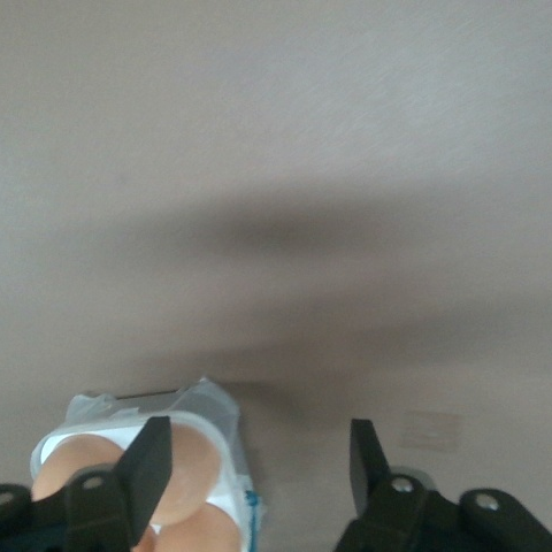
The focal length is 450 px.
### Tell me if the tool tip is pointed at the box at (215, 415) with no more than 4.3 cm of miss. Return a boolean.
true

